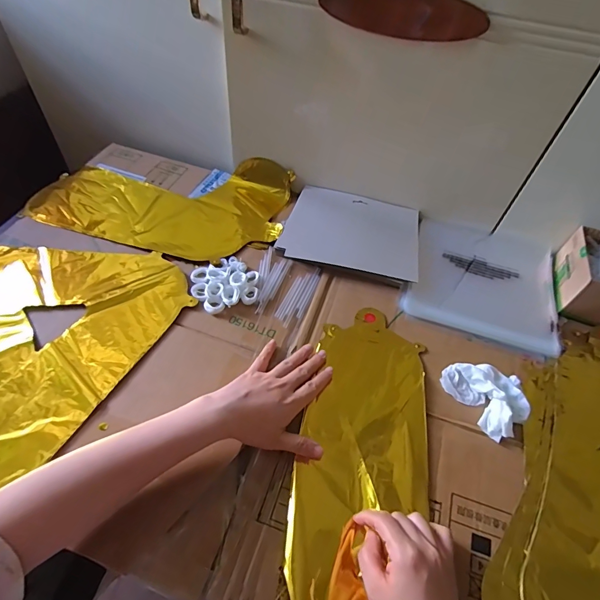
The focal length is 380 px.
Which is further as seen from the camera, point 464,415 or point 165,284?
point 165,284

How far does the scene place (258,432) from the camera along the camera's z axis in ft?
1.240

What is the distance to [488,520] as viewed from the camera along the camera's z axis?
1.250 feet

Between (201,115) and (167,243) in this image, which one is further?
(201,115)

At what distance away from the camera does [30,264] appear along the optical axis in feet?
1.723

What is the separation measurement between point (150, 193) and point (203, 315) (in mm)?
282

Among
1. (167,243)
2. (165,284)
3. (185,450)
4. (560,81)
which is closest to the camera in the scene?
(185,450)

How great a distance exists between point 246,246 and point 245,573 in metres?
0.415

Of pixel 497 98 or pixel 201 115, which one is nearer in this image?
pixel 497 98

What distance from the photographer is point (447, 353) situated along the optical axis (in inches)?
19.50

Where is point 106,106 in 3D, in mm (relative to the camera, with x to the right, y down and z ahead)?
(-523, -518, 1032)

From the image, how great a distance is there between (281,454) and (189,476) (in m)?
0.096

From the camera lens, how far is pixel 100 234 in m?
0.577

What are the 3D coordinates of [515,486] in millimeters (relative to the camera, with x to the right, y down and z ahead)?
(227, 198, 402)

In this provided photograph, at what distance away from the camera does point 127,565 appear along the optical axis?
334 mm

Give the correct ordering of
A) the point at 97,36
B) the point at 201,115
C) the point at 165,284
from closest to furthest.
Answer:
1. the point at 165,284
2. the point at 97,36
3. the point at 201,115

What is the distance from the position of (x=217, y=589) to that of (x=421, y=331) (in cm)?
37.0

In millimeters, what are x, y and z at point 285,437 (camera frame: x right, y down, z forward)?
(-15, 143, 388)

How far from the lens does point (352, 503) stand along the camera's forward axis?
1.239 ft

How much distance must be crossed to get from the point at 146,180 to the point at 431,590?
68.5 centimetres

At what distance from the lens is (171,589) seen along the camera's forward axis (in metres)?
0.332

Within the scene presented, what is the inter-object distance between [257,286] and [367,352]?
17.5 cm

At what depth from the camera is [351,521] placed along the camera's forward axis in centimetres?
36.8
